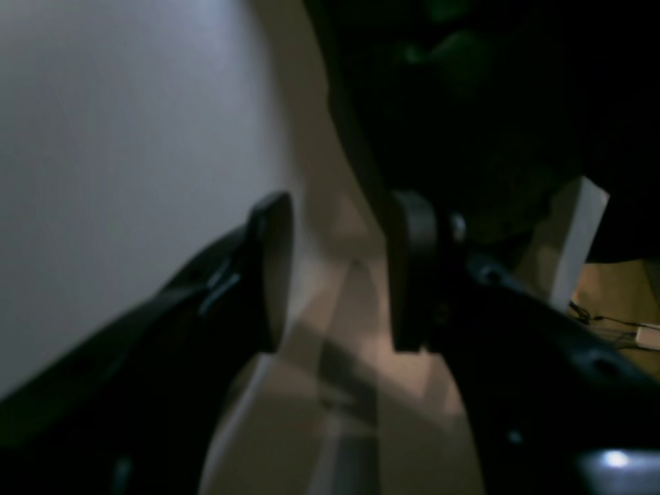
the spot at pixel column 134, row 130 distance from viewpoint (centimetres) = 10
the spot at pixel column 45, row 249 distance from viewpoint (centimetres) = 9
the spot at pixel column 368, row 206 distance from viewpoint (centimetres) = 14
